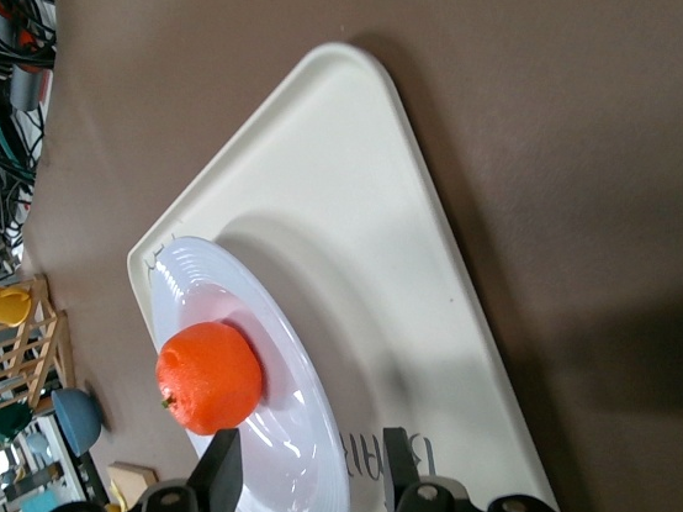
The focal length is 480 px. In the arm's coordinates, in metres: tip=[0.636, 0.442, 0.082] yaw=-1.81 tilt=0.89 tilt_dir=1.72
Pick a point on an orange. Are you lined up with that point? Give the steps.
Orange: pixel (208, 371)
Spot straight below the gripper: (443, 364)
Error right in the image ≈ -0.120 m
Error up in the image ≈ -0.040 m
Image right, in the arm's axes = (cos(yaw), sin(yaw)) = (cos(-1.81), sin(-1.81)) = (-0.237, -0.972)
Image up, in the arm's axes = (-sin(yaw), cos(yaw)) = (0.972, -0.237)
Move = error right × image right + error up × image up = -0.120 × (-0.237, -0.972) + (-0.040) × (0.972, -0.237) = (-0.010, 0.126) m
Target = tip + move = (0.636, 0.442) + (-0.010, 0.126) = (0.626, 0.568) m
Distance to move = √((-0.010)² + 0.126²) = 0.126 m
Lined up (within 0.02 m)? 0.126 ≥ 0.02, so no
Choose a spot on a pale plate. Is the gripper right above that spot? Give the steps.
Pale plate: pixel (294, 502)
Spot straight below the gripper: (443, 364)
Error right in the image ≈ -0.064 m
Error up in the image ≈ -0.108 m
Image right, in the arm's axes = (cos(yaw), sin(yaw)) = (cos(-1.81), sin(-1.81)) = (-0.237, -0.972)
Image up, in the arm's axes = (-sin(yaw), cos(yaw)) = (0.972, -0.237)
Move = error right × image right + error up × image up = -0.064 × (-0.237, -0.972) + (-0.108) × (0.972, -0.237) = (-0.090, 0.088) m
Target = tip + move = (0.636, 0.442) + (-0.090, 0.088) = (0.546, 0.530) m
Distance to move = √((-0.090)² + 0.088²) = 0.126 m
Lined up (within 0.02 m)? 0.126 ≥ 0.02, so no
